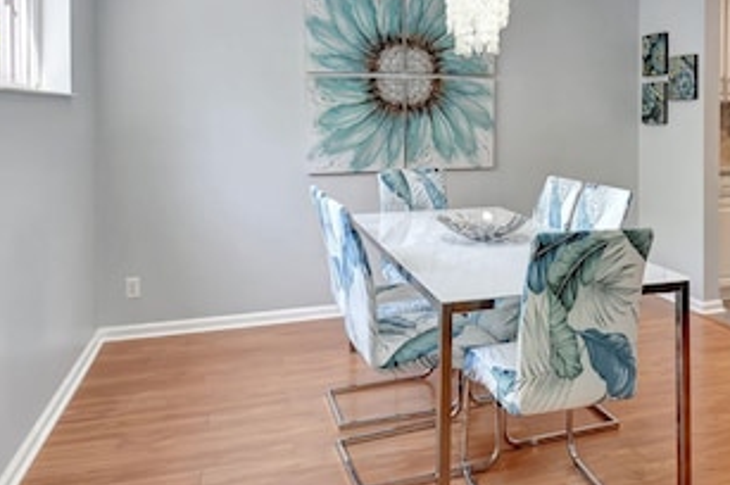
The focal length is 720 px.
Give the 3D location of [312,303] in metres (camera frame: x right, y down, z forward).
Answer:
(-0.29, 0.36, 4.63)

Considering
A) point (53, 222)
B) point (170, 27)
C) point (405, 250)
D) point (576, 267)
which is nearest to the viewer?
point (576, 267)

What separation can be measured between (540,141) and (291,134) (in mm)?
1639

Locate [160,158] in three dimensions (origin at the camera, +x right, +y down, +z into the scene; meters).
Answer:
(-1.12, -0.50, 4.34)

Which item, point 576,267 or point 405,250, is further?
point 405,250

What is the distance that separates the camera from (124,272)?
443cm

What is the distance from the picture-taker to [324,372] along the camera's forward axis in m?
3.74

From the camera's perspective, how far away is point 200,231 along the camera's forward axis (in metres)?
4.44

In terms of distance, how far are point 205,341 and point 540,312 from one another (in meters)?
2.75

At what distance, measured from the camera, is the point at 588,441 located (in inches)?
111

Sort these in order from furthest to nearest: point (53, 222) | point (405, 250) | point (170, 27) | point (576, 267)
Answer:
point (170, 27) > point (53, 222) > point (405, 250) > point (576, 267)

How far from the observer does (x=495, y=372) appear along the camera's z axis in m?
2.25

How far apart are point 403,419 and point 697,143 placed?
259cm

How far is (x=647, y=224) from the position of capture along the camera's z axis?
188 inches

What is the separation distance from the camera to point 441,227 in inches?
129

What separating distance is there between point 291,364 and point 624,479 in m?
1.88

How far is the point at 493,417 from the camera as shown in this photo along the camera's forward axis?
3.08 m

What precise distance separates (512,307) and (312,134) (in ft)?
6.48

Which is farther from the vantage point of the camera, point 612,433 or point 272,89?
point 272,89

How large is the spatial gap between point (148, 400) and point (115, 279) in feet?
3.64

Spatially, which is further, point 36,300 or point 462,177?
point 462,177

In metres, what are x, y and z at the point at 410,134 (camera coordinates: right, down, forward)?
(0.29, -0.69, 4.50)

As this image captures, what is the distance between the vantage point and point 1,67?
9.84ft
